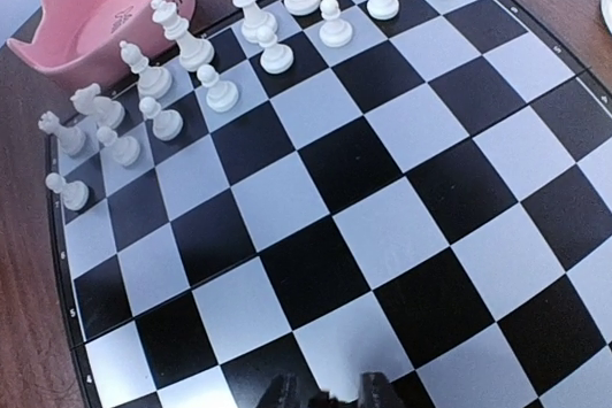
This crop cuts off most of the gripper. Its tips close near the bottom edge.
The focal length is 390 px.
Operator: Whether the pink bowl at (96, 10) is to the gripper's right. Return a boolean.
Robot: false
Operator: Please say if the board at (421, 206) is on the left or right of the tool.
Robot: right
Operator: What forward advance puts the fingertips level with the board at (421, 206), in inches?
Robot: 2.4 in
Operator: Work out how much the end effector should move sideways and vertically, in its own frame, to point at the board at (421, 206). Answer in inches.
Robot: 1.3 in right; 0.9 in up
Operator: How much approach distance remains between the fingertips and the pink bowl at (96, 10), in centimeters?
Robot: 23.7 cm
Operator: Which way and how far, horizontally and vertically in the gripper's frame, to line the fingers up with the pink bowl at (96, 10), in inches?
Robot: 7.5 in left; 4.4 in up
